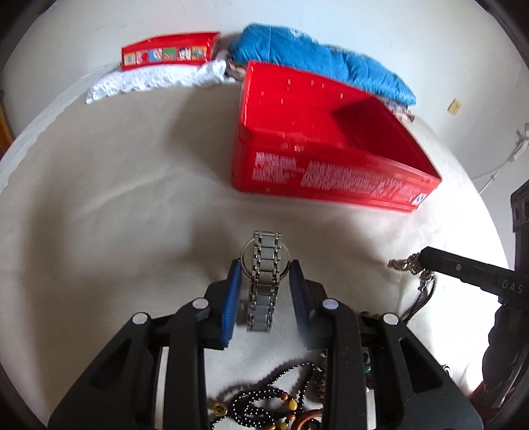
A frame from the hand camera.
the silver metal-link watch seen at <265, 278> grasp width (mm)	16
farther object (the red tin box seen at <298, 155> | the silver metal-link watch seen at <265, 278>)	red tin box
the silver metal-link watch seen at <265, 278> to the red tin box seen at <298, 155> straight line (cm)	9.6
